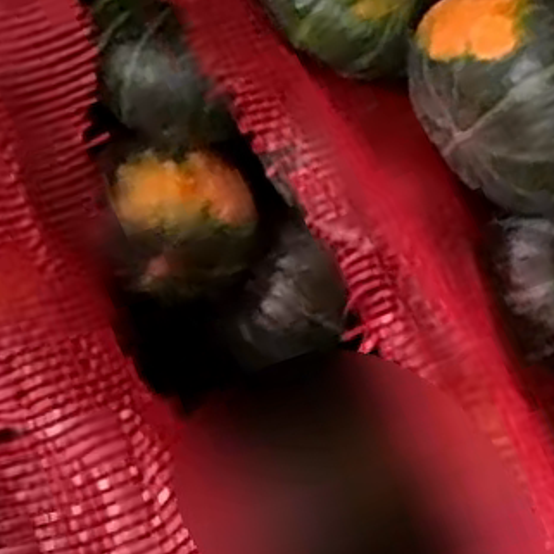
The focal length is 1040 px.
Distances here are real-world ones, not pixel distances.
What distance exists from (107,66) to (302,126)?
0.302ft

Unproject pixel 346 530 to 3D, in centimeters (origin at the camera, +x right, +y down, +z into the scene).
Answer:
(3.0, 11.0, 45.2)

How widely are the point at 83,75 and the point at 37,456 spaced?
167 millimetres

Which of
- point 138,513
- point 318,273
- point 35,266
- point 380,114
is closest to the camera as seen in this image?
point 138,513

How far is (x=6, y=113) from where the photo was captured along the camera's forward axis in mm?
434

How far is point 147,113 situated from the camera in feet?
1.475

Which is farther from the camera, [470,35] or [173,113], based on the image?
[173,113]

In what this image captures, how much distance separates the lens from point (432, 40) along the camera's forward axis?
41.2 cm

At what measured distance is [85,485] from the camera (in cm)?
37.5

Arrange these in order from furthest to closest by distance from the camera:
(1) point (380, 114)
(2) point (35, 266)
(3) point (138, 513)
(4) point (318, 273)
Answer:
(4) point (318, 273)
(1) point (380, 114)
(2) point (35, 266)
(3) point (138, 513)

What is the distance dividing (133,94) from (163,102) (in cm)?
1.3

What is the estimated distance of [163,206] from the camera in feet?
1.544

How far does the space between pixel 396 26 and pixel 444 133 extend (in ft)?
0.168

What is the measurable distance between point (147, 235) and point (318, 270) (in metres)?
0.085

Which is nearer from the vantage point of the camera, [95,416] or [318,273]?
[95,416]

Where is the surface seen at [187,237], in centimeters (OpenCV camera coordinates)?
(-4.2, -1.9, 48.1)

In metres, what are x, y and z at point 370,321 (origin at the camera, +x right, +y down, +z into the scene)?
(0.034, 0.016, 0.382)

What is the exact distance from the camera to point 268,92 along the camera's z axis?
17.07 inches

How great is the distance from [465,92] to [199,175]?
0.427 feet

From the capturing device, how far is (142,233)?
1.553ft

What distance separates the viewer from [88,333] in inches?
15.74

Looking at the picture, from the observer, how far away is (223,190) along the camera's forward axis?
47.8 centimetres

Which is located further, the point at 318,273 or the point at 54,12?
the point at 318,273
